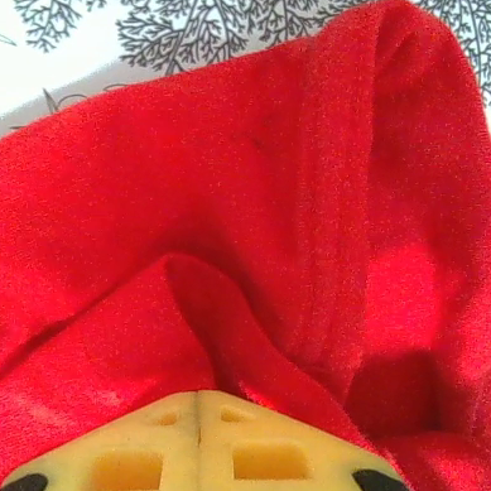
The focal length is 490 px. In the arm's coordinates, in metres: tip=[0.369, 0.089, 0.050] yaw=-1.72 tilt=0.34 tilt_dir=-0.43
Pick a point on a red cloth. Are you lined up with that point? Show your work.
Red cloth: pixel (287, 227)
Going straight down, the gripper lands at: (187, 372)
Error right in the picture ~ 0.021 m
Error up in the picture ~ 0.034 m
Picture right, in the arm's axes = (cos(yaw), sin(yaw)) = (cos(-1.72), sin(-1.72)) = (-0.149, -0.989)
Picture up, in the arm's axes = (-sin(yaw), cos(yaw)) = (0.989, -0.149)
Move = error right * picture right + error up * picture up = 0.021 * (-0.149, -0.989) + 0.034 * (0.989, -0.149) = (0.030, -0.026) m
Target = tip + move = (0.369, 0.089) + (0.030, -0.026) = (0.399, 0.063) m
Length of the move = sqrt(0.030**2 + (-0.026)**2) = 0.040 m
Lined up (within 0.02 m)? 0.040 >= 0.02, so no
